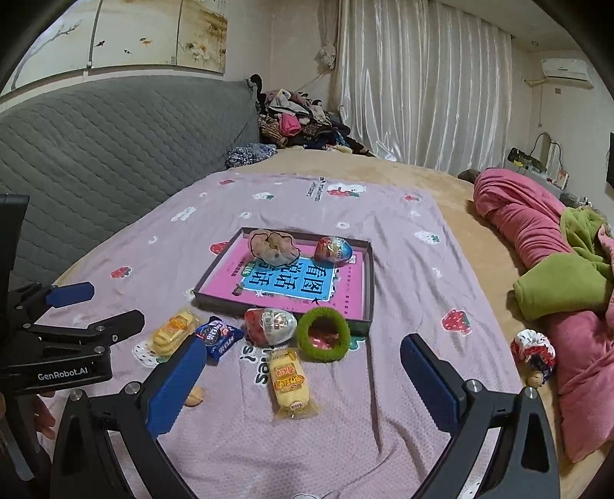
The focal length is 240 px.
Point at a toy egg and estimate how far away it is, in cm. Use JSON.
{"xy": [333, 250], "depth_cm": 46.6}
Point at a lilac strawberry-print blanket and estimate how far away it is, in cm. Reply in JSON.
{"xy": [374, 440], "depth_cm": 21.5}
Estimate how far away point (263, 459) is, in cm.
19.3
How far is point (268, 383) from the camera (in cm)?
28.2
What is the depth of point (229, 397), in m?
0.26
